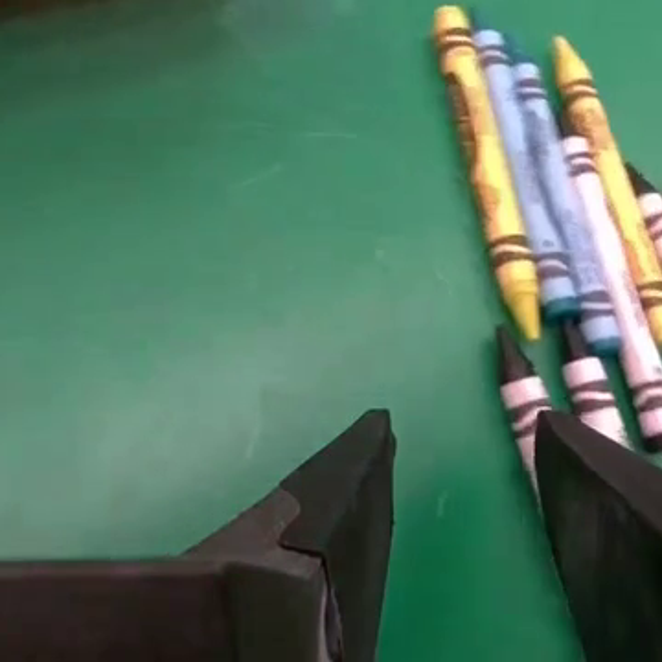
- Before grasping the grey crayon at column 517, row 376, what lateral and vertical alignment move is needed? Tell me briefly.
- 1.2 cm right and 0.5 cm up, roughly.
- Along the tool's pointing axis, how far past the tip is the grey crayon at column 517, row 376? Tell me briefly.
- 1.9 cm ahead.
